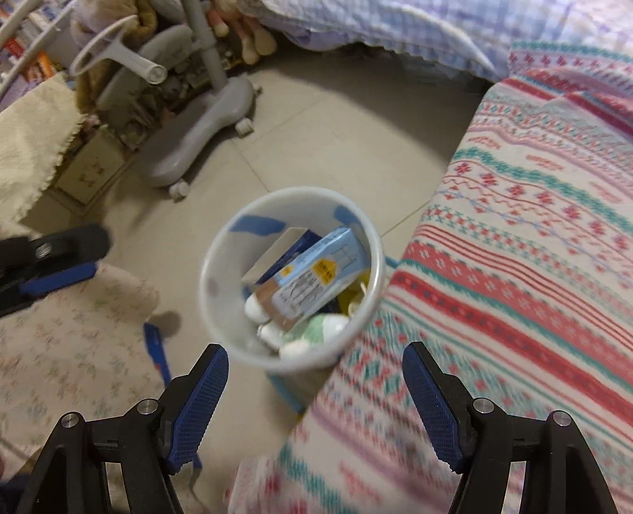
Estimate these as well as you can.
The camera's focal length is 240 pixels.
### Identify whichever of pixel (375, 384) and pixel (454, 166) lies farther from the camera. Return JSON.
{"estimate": "pixel (454, 166)"}

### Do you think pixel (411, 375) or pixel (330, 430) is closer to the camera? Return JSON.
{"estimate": "pixel (411, 375)"}

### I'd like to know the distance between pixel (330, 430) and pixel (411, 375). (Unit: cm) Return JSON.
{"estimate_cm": 9.3}

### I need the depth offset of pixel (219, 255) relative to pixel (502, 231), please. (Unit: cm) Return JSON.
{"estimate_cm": 14.3}

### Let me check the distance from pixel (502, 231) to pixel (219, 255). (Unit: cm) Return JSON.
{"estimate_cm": 30.8}

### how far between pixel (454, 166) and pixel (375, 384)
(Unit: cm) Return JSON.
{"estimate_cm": 21.5}

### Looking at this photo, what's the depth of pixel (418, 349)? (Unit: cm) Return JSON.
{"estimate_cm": 9.7}

